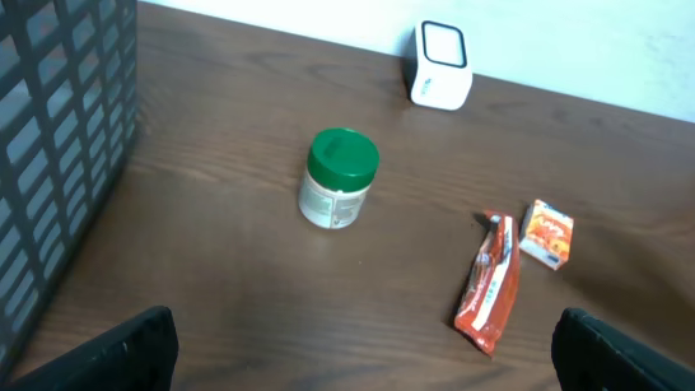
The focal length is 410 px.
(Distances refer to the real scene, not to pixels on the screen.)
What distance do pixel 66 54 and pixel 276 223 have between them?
231 millimetres

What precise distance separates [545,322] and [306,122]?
35.5cm

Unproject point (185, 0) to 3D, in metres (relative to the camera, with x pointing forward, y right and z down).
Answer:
(0.621, -0.245, -0.294)

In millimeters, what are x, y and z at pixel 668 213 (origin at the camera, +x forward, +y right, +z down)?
(598, 483, 27)

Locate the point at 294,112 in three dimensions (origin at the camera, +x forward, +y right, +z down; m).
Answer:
(0.532, -0.067, -0.106)

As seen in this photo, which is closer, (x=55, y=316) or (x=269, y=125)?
(x=55, y=316)

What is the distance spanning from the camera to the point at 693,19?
65.5 cm

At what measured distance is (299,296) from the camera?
14.66 inches

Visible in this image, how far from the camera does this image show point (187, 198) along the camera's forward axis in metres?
0.408

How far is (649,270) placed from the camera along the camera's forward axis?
0.505 meters

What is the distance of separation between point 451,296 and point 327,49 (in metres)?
0.434

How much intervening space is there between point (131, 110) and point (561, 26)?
65.1 centimetres

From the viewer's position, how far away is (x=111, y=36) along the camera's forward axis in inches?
11.09

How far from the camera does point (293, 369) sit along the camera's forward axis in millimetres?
331

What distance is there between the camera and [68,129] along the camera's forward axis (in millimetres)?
256

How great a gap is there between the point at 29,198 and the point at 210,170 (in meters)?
0.210

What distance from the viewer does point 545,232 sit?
46.7cm

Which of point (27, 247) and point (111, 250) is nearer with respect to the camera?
point (27, 247)

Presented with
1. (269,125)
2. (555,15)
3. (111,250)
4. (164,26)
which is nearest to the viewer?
(111,250)

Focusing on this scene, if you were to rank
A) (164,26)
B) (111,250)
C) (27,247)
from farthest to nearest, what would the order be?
(164,26) > (111,250) > (27,247)

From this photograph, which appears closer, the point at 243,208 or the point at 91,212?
the point at 91,212

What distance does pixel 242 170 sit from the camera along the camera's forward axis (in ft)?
1.471

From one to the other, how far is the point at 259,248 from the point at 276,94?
0.239 m
